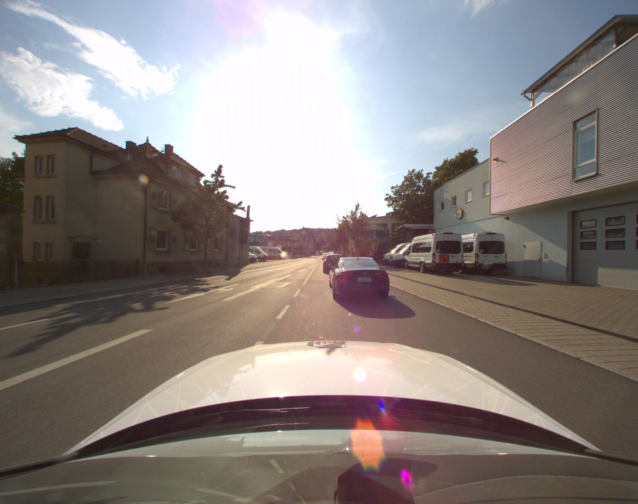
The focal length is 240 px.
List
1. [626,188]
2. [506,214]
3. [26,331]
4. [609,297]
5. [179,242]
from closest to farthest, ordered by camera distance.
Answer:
1. [26,331]
2. [609,297]
3. [626,188]
4. [506,214]
5. [179,242]

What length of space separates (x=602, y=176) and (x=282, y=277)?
15555 millimetres

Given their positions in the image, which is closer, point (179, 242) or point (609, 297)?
point (609, 297)

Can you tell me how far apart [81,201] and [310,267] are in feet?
57.4

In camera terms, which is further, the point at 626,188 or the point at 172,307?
the point at 626,188

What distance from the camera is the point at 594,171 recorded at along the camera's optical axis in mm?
9778

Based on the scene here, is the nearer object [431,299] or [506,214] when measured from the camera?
[431,299]

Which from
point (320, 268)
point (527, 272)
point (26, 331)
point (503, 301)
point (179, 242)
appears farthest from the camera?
point (320, 268)

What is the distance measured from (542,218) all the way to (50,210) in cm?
2893

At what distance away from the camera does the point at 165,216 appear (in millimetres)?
17290

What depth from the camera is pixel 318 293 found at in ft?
28.8

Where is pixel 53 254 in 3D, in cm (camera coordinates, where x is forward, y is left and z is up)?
(1470, 1662, -26)

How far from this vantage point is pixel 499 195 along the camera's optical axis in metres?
15.3

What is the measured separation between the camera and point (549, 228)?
42.3 feet

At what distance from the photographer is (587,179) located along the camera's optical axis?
1003 centimetres

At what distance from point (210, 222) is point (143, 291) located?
384 inches

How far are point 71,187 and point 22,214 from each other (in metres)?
6.01

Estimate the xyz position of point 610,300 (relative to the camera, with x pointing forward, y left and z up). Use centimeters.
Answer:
(692, -833, -144)

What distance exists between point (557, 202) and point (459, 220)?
31.0 feet

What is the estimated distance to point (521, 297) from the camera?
756 cm

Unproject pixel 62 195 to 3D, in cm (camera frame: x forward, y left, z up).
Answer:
(1425, 1561, 325)

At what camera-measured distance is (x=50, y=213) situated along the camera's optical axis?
47.8ft

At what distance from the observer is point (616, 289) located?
30.4 ft
